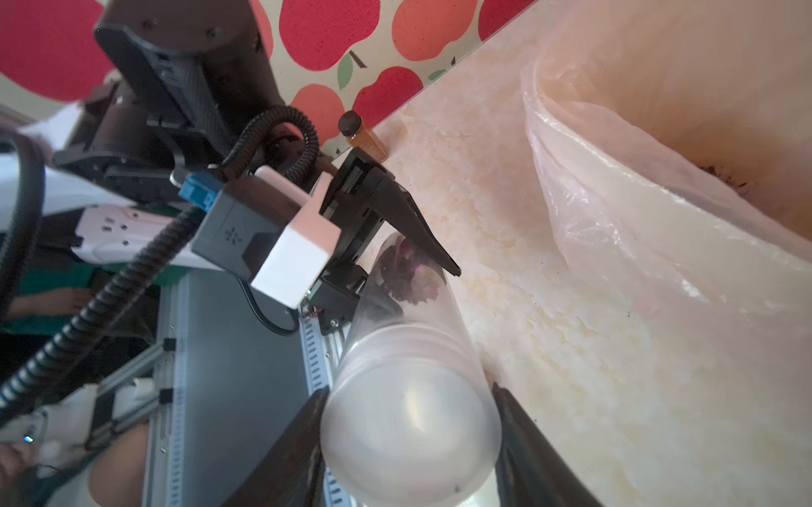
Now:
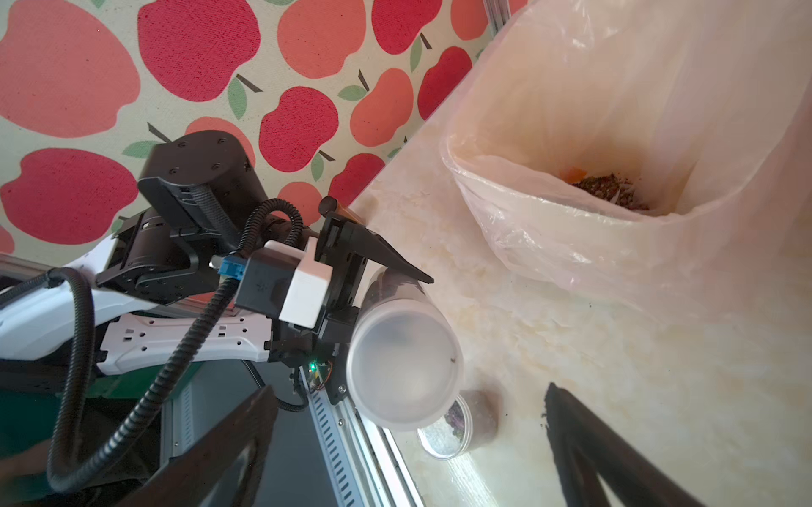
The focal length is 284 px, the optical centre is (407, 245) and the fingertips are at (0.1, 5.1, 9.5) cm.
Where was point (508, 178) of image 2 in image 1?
[623, 148]
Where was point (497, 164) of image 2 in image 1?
[606, 121]
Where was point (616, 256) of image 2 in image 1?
[752, 305]
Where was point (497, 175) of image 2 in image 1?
[605, 139]
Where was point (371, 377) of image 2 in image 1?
[360, 442]
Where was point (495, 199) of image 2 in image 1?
[583, 172]
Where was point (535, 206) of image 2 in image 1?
[652, 200]
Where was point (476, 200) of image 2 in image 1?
[551, 166]
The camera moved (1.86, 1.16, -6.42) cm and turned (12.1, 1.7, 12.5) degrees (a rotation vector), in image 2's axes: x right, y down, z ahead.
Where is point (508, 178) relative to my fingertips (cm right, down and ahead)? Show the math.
Match in image 1: (623, 148)
Lens distortion: small
With the camera's turn undone = (623, 148) rotated by (-12.1, -1.7, -12.5) degrees = (580, 173)
Shift in x = 580 - 508 = 72 px
Pixels from centre = 580 - 407 = 173 px
Depth = (focal length * move right - pixels from centre * move ahead) / shift = (284 * 1.86 - 173 * (-6.42)) / 72 = (528.24 - (-1110.66)) / 72 = 1638.9 / 72 = 22.8 cm
Right of the camera ~ 8.1 cm
Down from the camera ~ -5.0 cm
Offset = (right, down, depth) - fingertips = (8.1, -5.0, 22.8) - (0.1, 5.1, 9.5) = (8.0, -10.1, 13.3) cm
Would closing now pinch that exact spot? no
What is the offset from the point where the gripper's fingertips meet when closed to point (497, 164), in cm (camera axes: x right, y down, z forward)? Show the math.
Match in image 1: (606, 121)
Lens distortion: small
With the camera's turn undone = (606, 121) rotated by (-12.1, -1.7, -12.5) degrees = (557, 154)
Shift in x = 557 - 497 = 60 px
Pixels from centre = 557 - 407 = 150 px
Depth = (focal length * move right - pixels from centre * move ahead) / shift = (284 * 1.86 - 150 * (-6.42)) / 60 = (528.24 - (-963)) / 60 = 1491.24 / 60 = 24.9 cm
Right of the camera ~ 7.8 cm
Down from the camera ~ -6.6 cm
Offset = (right, down, depth) - fingertips = (7.8, -6.6, 24.9) - (0.1, 5.1, 9.5) = (7.7, -11.7, 15.4) cm
Would closing now pinch that exact spot? no
